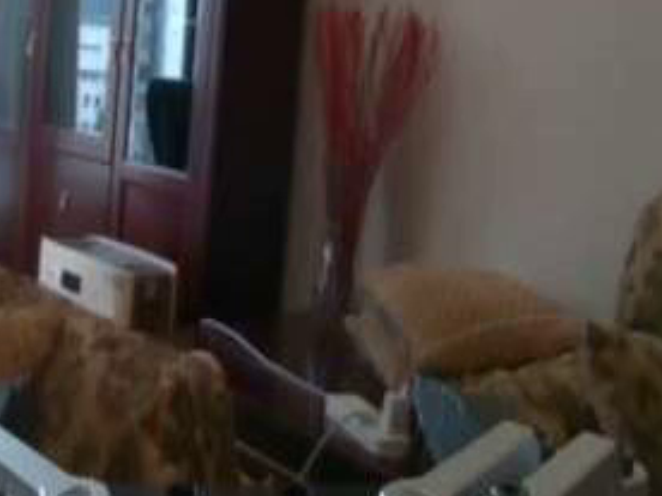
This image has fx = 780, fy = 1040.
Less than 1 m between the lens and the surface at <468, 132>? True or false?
false
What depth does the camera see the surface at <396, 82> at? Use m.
around 2.29 m
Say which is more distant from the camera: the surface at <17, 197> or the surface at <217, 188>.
the surface at <17, 197>
